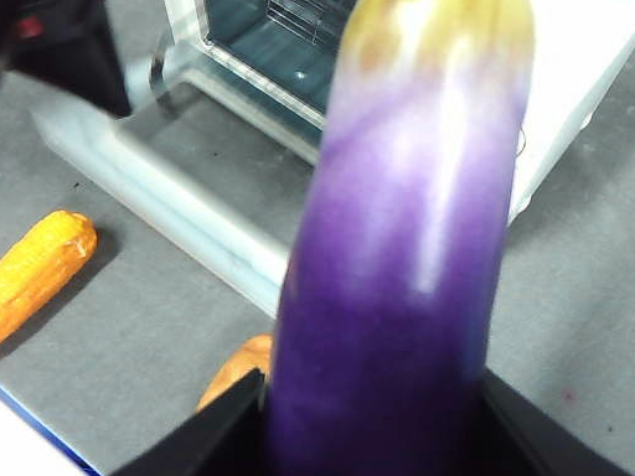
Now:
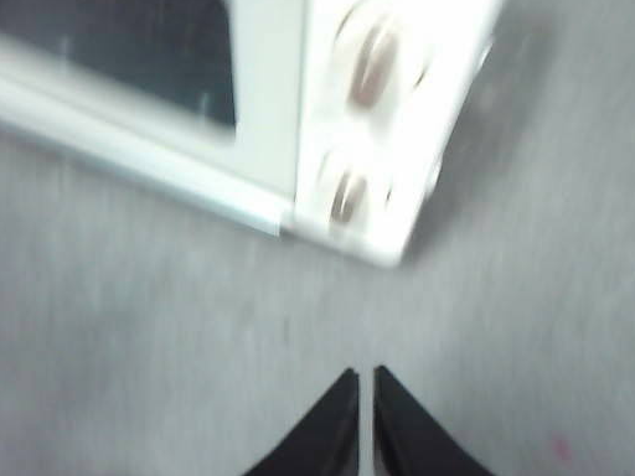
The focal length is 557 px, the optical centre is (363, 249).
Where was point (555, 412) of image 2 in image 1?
[572, 376]
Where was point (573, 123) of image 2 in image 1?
out of view
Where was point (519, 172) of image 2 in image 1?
[597, 208]
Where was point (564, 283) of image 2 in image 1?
[607, 295]
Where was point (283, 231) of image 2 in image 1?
hidden
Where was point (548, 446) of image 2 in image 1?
[560, 395]
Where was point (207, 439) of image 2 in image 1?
hidden
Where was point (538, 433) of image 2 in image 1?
[556, 385]
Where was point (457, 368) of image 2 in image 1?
[511, 332]
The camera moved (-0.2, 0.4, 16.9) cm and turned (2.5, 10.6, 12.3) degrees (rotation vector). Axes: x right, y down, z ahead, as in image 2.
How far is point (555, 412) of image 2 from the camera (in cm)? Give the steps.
Match in image 1: (572, 376)
Lens distortion: small
With the camera's turn undone = (572, 376) rotated by (-2.5, -10.6, -12.3) degrees = (486, 359)
Shift in x = 486 - 555 = -69 px
Pixels from centre = 486 - 363 = 123 px
Depth = (focal length × move right - pixels from centre × move ahead) / shift = (557 × (-0.2) - 123 × 16.9) / (-69) = (-111.4 - 2078.7) / (-69) = -2190.1 / (-69) = 31.7 cm
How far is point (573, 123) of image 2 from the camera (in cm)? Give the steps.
Match in image 1: out of view, so can't triangulate
Depth ≈ 45.2 cm
